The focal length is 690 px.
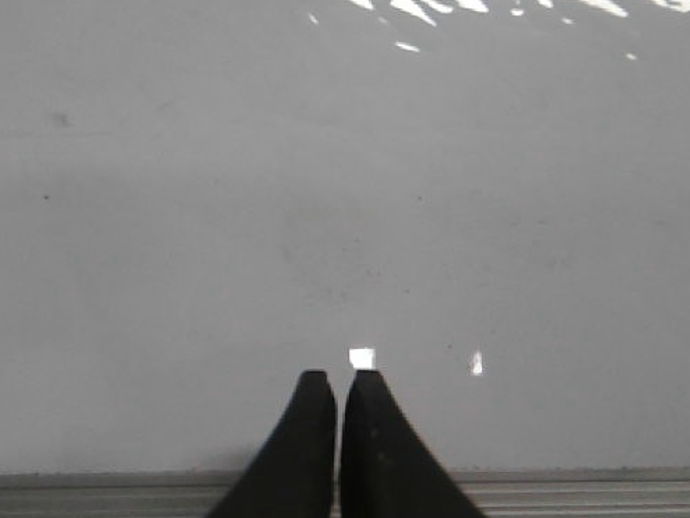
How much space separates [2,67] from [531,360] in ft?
0.461

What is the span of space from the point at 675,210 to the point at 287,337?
0.320 feet

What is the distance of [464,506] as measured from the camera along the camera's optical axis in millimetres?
77

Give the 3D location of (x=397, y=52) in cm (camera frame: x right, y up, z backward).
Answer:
(1.3, 5.1, -16.6)

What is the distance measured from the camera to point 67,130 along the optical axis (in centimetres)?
15.9

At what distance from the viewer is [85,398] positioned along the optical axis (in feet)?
0.503

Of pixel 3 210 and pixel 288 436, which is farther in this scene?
pixel 3 210

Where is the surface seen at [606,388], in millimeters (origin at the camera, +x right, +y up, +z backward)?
(60, -30, -162)

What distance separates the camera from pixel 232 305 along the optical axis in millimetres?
158

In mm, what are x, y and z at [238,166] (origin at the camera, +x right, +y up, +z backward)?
(-25, 22, -161)

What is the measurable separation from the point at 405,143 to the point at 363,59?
0.023 metres

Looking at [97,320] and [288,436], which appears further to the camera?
[97,320]

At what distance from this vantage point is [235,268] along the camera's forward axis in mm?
159

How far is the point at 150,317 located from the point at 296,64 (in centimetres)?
6.9

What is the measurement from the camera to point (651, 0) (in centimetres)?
17.1

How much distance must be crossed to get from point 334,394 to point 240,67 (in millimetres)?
93

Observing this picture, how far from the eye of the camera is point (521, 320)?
0.162 m

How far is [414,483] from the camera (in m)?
0.080

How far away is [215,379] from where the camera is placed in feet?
0.512

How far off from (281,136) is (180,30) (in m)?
0.035
